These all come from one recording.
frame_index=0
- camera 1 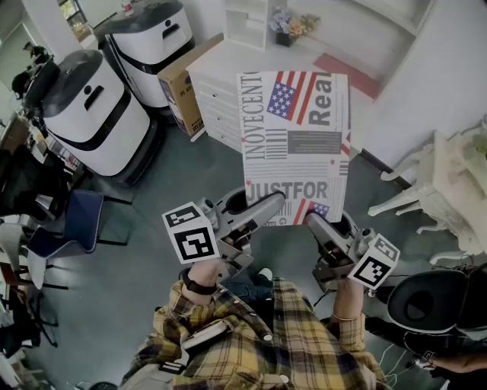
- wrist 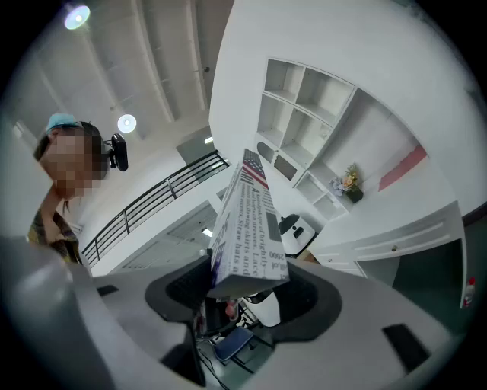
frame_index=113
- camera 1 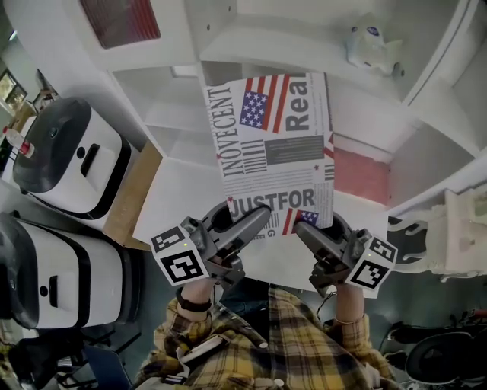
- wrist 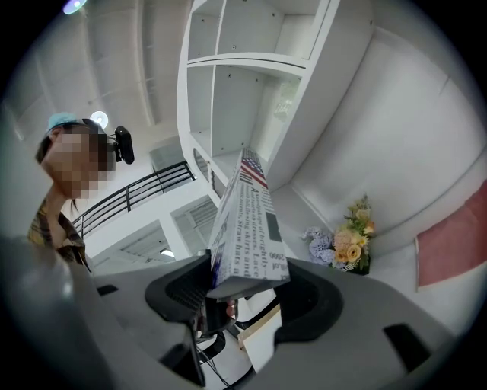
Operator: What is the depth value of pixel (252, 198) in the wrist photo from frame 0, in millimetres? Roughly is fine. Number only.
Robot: 107
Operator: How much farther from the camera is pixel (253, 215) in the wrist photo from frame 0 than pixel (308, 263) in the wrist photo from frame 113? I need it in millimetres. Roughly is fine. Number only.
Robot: 32
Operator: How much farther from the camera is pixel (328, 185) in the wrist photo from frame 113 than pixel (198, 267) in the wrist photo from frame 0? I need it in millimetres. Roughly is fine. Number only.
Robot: 199
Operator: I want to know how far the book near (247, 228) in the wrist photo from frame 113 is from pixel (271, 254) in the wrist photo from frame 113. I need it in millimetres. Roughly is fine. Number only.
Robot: 22
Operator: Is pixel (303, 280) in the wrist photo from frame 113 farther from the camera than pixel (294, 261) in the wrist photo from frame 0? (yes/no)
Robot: no
